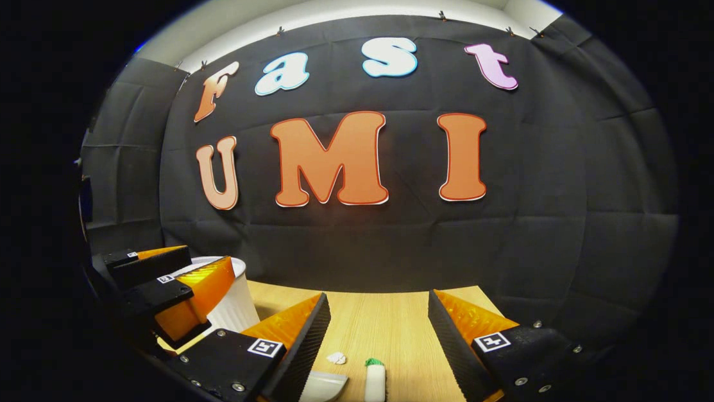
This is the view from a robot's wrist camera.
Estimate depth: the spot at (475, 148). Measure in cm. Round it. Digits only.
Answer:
53
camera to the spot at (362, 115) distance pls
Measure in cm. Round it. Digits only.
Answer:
55
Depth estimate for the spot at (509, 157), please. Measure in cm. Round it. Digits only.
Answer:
52
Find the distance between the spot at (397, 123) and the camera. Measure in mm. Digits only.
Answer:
546
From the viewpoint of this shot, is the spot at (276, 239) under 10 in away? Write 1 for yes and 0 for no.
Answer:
0
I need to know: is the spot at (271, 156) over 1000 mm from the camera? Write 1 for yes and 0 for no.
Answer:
0
